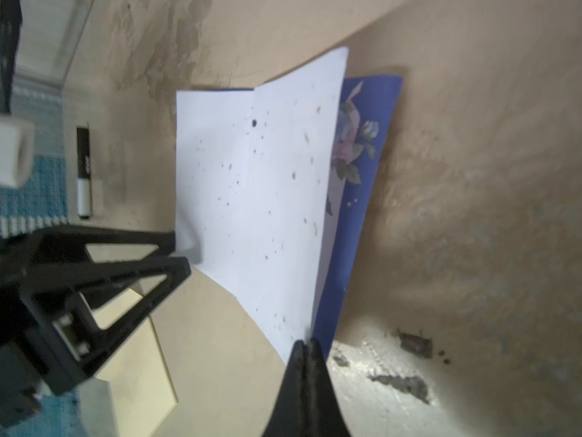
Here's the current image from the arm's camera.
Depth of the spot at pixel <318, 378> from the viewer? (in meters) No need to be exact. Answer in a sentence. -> From the lens, the spot at pixel <318, 378> is about 0.07 m away.
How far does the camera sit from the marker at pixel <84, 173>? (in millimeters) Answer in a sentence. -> The distance between the lens and the marker at pixel <84, 173> is 436 mm.
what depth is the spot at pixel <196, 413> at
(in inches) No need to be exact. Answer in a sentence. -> The range from the camera to the spot at pixel <196, 413> is 9 in.
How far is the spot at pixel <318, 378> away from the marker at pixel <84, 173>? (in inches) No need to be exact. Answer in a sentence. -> The direct distance between the spot at pixel <318, 378> and the marker at pixel <84, 173> works out to 21 in.
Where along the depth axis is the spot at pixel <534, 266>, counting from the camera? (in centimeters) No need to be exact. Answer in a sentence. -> In camera coordinates, the spot at pixel <534, 266> has a depth of 7 cm.
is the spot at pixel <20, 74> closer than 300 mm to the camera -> No
